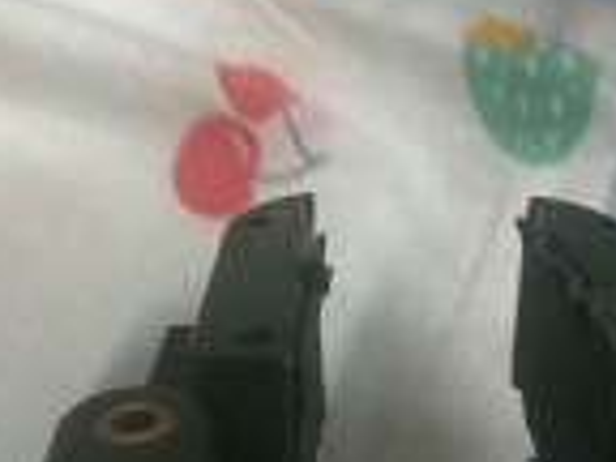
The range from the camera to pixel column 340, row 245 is 143 mm.
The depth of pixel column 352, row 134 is 156 mm.
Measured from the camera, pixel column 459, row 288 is 144 mm away.
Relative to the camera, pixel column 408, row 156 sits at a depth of 155 mm.
